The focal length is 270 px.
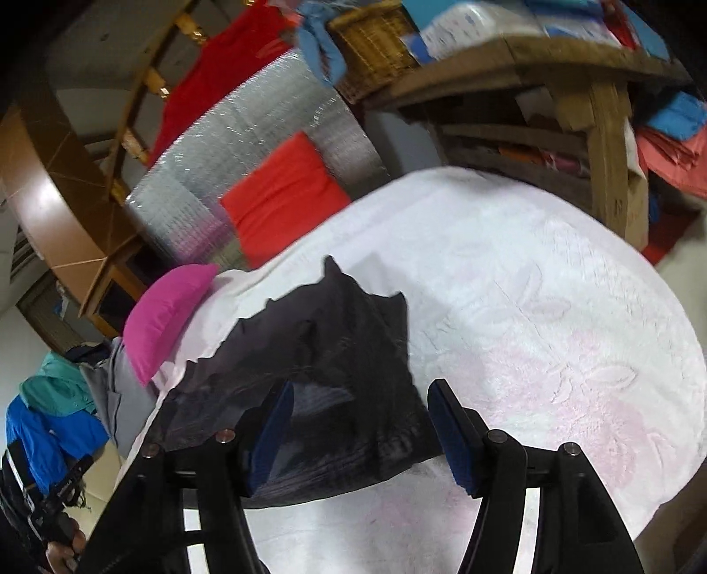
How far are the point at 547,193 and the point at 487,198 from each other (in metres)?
0.114

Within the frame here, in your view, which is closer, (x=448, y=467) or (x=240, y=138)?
(x=448, y=467)

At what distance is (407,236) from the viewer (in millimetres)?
429

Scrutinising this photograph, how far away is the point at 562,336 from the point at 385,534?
22.8 cm

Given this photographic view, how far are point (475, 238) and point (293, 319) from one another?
0.268 m

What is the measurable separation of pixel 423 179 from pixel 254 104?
671mm

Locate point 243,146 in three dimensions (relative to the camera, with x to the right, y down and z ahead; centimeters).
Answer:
(-41.6, -59.8, 79.0)

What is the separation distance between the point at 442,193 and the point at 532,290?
0.308 meters

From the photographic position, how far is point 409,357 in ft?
0.918

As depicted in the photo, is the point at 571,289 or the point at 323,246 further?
the point at 323,246

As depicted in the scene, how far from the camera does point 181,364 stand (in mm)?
659

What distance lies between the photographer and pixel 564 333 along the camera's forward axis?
0.639 ft

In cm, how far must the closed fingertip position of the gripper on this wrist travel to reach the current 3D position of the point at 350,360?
11.5

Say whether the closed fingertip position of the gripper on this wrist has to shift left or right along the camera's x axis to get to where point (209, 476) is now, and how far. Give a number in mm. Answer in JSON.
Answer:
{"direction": "left", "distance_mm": 41}

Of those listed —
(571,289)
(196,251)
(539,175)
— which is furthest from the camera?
(196,251)

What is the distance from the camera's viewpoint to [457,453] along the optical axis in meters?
0.077

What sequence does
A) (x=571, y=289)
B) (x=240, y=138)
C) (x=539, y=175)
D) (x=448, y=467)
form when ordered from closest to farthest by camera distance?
(x=448, y=467), (x=571, y=289), (x=539, y=175), (x=240, y=138)

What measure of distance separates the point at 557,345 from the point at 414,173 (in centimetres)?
59.7

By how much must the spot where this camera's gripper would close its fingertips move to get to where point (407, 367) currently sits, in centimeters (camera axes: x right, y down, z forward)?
(3.8, 0.8, 8.3)

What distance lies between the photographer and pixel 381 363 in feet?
0.736

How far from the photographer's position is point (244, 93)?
0.658m

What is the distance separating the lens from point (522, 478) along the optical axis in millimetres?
52

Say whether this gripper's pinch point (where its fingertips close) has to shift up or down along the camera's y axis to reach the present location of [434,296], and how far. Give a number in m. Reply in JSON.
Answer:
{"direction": "up", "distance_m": 0.054}

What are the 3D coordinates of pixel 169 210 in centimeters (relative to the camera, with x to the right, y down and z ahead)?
(-77.5, -41.2, 86.0)

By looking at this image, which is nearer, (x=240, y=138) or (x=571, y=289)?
(x=571, y=289)

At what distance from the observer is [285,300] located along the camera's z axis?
0.403 meters

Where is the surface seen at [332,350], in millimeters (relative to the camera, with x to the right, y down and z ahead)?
(-25, 38, 264)
